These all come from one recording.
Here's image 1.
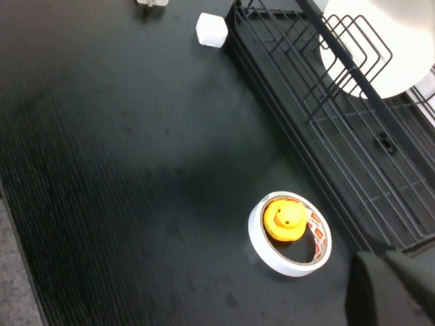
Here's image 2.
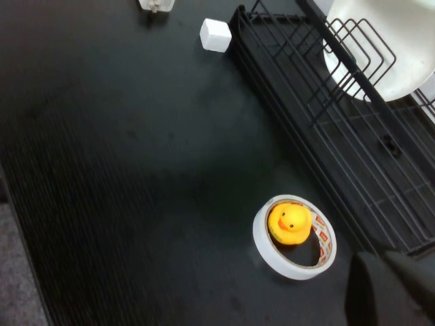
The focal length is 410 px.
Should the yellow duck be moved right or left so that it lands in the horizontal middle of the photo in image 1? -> left
